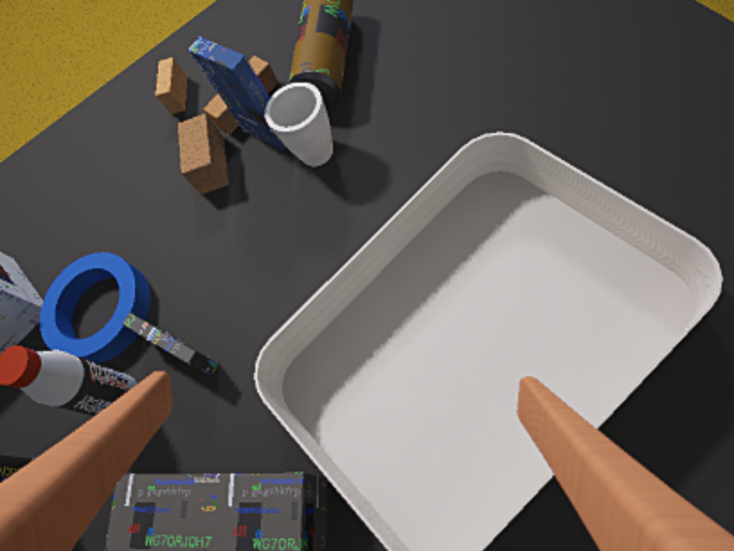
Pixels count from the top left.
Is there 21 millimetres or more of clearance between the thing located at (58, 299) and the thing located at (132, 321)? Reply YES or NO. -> NO
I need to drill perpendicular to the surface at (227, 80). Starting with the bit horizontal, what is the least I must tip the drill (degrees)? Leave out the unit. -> 0
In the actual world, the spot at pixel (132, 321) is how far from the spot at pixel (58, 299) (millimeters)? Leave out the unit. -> 117
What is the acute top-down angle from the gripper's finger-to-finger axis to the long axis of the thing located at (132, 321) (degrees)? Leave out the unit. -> 29
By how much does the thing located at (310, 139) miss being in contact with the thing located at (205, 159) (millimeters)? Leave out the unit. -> 75
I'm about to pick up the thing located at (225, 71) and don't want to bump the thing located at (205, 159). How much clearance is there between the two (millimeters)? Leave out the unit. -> 25
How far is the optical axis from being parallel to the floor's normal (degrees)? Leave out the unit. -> 28
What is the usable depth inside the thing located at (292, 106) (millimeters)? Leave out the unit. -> 63
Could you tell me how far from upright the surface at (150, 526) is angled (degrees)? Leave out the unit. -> 90
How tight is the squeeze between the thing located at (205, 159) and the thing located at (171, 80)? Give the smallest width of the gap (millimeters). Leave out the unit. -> 59
